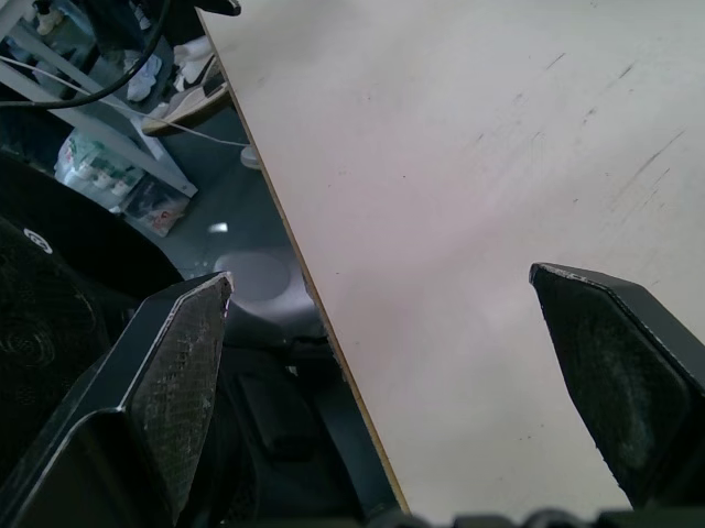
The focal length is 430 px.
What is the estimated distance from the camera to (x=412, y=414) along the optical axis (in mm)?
146

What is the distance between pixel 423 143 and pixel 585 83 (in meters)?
0.069

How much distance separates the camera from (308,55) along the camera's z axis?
0.860ft

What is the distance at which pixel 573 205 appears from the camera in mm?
152

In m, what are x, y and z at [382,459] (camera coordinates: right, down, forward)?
(0.010, 0.067, 0.144)

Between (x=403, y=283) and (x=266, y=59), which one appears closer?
(x=403, y=283)

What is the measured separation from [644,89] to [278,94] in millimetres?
192

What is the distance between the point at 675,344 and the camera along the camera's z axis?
0.064 metres

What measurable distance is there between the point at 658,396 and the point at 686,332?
1.1 cm

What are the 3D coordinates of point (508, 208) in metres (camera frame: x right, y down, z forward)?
(0.059, -0.020, 0.164)

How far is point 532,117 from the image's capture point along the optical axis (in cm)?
17.5

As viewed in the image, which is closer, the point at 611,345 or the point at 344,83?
the point at 611,345

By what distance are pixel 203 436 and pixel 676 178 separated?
0.517 feet

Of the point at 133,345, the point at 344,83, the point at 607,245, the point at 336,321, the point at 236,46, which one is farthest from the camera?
the point at 236,46

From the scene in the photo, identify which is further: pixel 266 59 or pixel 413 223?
pixel 266 59

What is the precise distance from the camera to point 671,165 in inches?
5.53

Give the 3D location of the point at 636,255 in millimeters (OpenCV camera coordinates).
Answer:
(90, -1, 136)

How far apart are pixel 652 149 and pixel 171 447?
0.547 ft

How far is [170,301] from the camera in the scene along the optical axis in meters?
0.075

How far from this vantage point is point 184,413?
0.239 ft

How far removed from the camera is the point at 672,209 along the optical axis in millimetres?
136

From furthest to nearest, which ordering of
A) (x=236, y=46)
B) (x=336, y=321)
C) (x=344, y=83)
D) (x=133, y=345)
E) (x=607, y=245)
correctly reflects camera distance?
1. (x=236, y=46)
2. (x=344, y=83)
3. (x=336, y=321)
4. (x=607, y=245)
5. (x=133, y=345)
